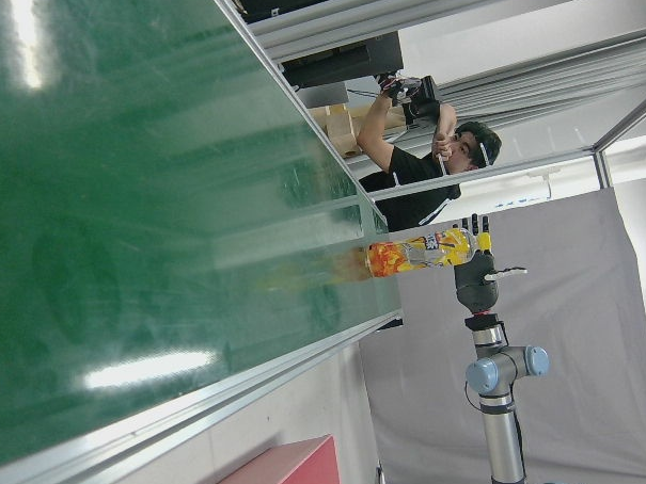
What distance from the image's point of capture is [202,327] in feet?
0.78

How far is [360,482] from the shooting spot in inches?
53.48

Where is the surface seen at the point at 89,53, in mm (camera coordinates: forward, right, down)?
(188, -89, -72)

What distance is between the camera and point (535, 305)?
63.38 inches

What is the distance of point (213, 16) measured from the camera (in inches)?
13.19

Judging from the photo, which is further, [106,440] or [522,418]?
[522,418]

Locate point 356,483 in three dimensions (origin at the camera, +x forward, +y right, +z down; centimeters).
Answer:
(131.4, 8.8, 64.6)

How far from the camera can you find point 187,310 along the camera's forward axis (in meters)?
0.23

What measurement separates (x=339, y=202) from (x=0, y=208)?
2.020 feet

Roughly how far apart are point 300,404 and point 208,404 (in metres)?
0.81

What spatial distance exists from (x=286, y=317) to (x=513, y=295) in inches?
56.24

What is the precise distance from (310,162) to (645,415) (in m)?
1.50

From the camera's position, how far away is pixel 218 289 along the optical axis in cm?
26.1

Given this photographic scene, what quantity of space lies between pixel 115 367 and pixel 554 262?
5.440 feet

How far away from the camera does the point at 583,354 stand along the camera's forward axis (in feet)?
5.12

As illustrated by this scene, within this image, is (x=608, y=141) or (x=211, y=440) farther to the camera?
(x=608, y=141)

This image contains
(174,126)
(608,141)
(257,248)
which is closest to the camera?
(174,126)

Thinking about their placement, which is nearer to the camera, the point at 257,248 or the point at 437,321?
the point at 257,248

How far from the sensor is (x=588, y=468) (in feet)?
5.00

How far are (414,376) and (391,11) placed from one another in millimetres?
1326

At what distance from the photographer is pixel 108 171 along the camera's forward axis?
0.19 m

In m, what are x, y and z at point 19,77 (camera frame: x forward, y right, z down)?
(0.155, -0.095, -0.052)

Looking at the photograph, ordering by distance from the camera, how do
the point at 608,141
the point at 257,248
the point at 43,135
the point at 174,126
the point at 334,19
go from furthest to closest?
the point at 608,141, the point at 334,19, the point at 257,248, the point at 174,126, the point at 43,135
